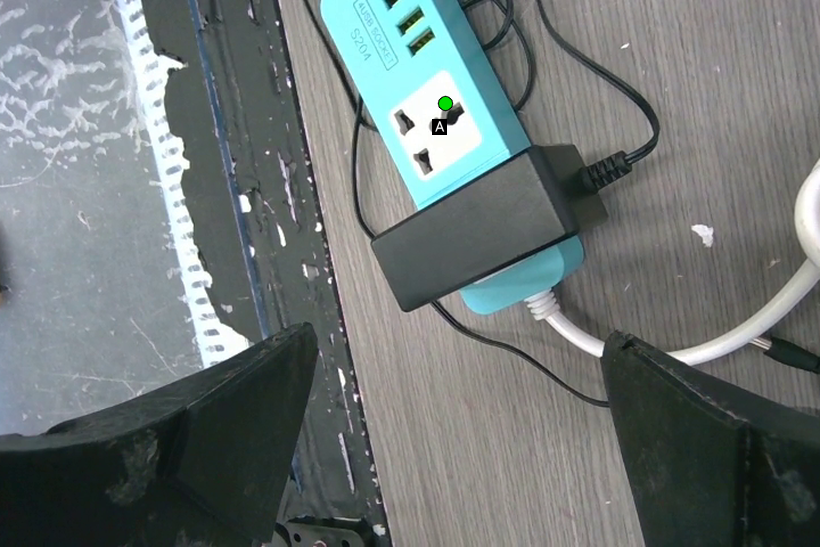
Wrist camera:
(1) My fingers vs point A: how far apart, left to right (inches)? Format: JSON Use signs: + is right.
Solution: {"right_in": -0.2}
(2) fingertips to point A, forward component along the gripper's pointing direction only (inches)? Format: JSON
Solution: {"estimate_in": 3.9}
